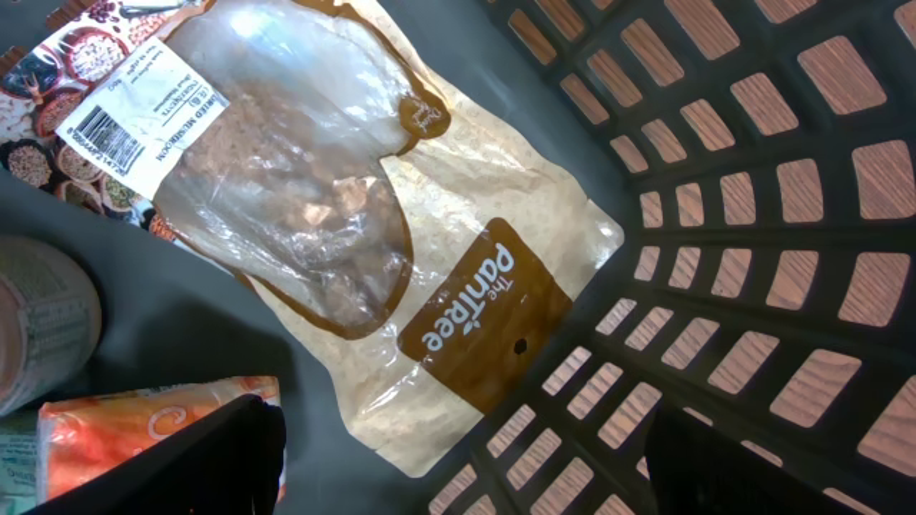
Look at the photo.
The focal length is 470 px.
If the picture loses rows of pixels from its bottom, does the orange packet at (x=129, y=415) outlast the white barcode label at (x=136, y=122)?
No
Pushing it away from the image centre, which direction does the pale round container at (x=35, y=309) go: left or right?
Left
